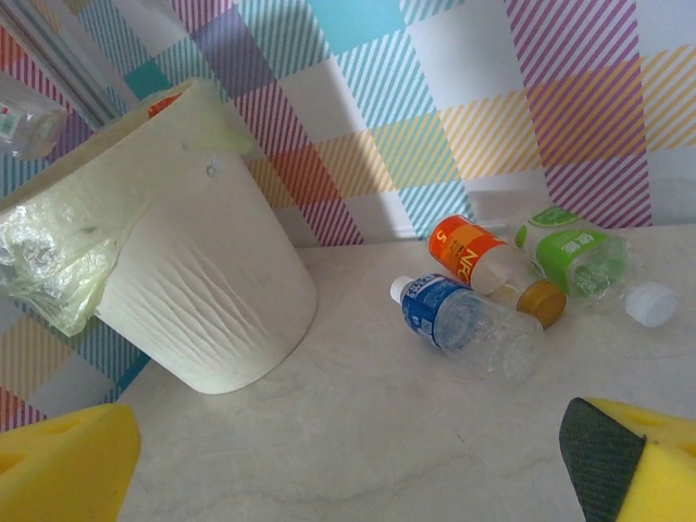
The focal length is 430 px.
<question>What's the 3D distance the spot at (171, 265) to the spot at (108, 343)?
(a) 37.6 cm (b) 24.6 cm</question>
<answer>a</answer>
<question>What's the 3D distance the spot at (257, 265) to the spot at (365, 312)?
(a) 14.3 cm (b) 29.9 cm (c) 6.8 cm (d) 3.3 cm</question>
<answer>a</answer>
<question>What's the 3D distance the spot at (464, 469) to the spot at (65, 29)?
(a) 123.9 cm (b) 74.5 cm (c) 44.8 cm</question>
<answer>b</answer>
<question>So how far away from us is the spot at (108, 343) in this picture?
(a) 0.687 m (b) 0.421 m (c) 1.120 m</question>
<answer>a</answer>
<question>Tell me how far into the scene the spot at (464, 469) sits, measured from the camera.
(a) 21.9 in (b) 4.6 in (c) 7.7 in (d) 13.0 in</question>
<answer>d</answer>
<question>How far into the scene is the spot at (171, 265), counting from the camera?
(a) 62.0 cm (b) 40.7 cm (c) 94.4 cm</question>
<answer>b</answer>
